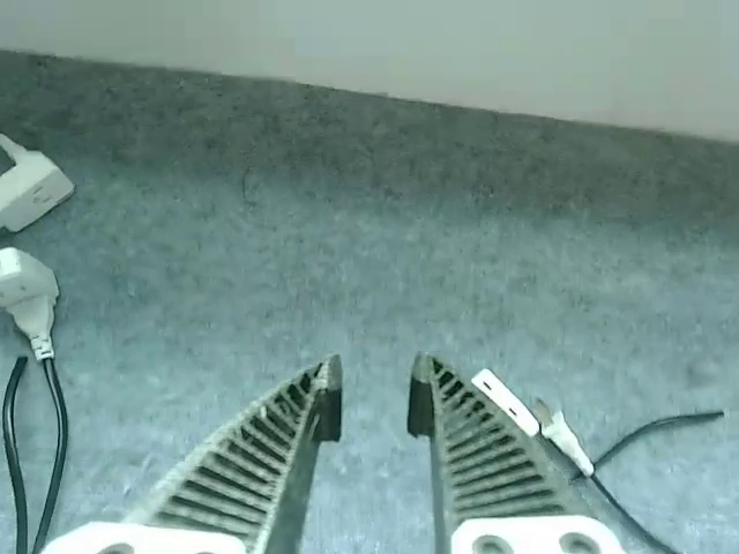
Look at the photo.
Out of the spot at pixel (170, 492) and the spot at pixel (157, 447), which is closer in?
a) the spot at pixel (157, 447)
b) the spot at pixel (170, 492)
b)
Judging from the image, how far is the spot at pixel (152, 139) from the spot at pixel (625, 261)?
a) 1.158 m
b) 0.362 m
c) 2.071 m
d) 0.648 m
b)
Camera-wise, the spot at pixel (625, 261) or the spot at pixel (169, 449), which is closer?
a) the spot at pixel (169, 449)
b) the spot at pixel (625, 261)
a)
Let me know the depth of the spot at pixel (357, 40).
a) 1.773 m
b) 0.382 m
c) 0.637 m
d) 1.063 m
b)
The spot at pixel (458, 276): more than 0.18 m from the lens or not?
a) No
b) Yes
b)
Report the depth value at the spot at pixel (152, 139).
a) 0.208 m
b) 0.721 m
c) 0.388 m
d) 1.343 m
c)
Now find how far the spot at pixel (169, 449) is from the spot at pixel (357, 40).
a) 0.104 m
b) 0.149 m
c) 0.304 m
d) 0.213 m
c)
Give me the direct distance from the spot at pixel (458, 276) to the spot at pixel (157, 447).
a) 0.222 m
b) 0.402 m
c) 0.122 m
a)
